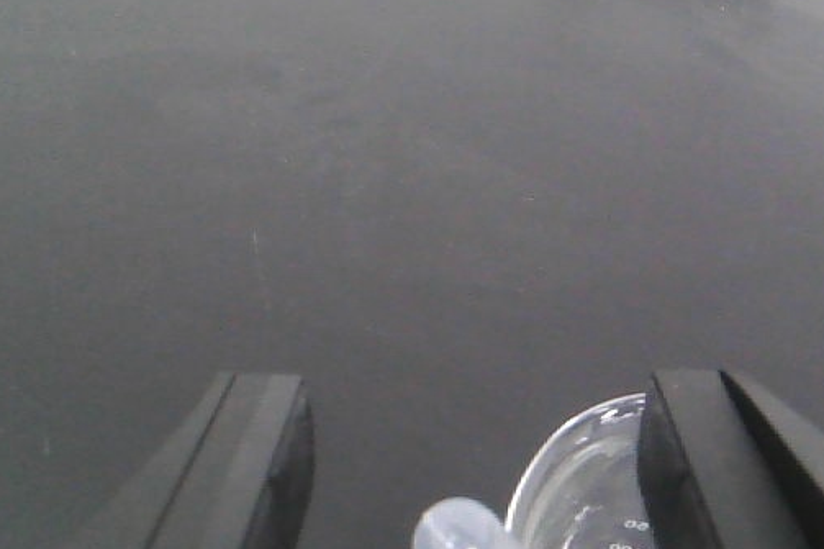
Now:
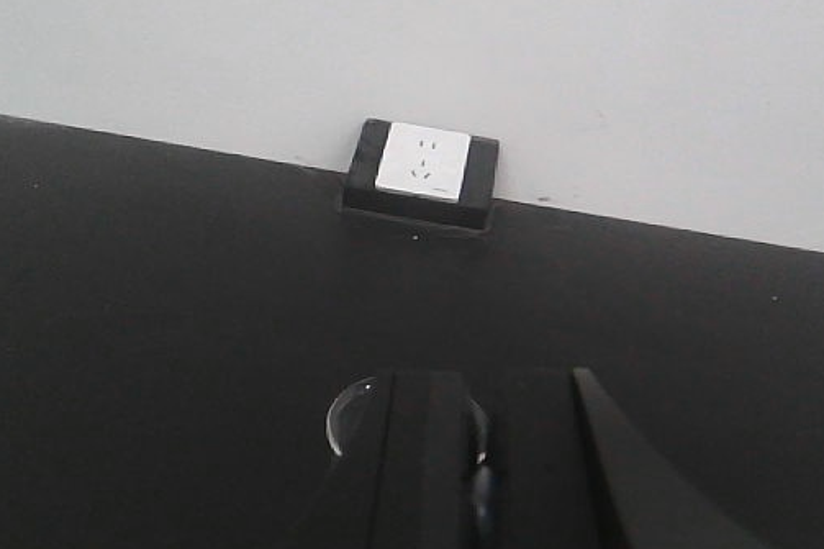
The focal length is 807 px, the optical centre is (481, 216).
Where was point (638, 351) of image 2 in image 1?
out of view
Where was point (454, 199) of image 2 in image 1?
out of view
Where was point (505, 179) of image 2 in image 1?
out of view
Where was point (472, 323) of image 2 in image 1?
[760, 153]
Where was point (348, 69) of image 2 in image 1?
out of view
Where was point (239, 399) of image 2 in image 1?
[348, 248]
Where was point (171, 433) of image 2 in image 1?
[218, 302]
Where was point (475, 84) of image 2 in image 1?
out of view
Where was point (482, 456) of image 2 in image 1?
on the gripper
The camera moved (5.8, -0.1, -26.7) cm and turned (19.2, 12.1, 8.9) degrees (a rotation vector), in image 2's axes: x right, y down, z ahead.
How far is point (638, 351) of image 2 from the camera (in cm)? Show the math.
Same point in image 1: out of view, so can't triangulate
Depth ≈ 64.3 cm
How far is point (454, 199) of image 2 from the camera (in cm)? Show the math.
Same point in image 1: out of view, so can't triangulate
Depth ≈ 80.1 cm
